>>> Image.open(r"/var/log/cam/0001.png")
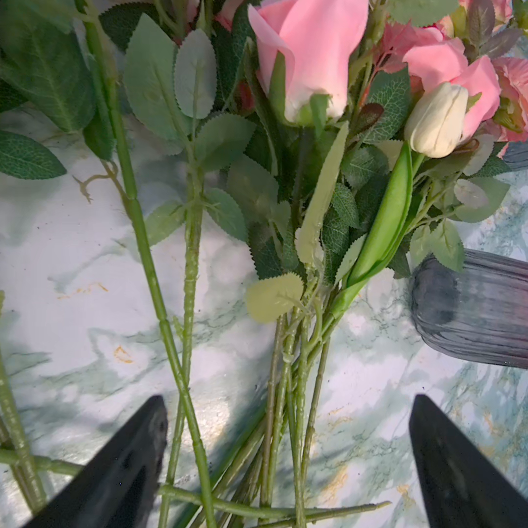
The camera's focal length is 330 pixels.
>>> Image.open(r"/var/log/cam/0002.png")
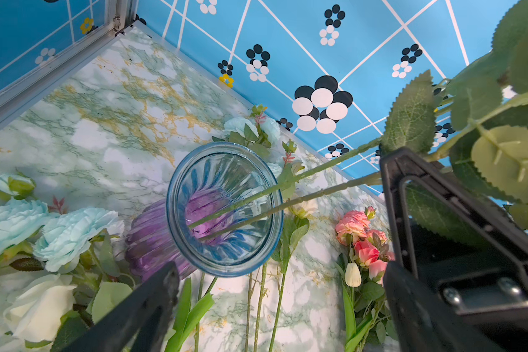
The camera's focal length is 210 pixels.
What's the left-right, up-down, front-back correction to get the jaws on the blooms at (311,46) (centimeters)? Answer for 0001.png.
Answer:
Right by 1.3 cm, then up by 8.9 cm, then forward by 11.0 cm
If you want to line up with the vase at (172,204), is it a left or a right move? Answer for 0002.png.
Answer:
Left
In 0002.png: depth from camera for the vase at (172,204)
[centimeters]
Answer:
14.4 cm
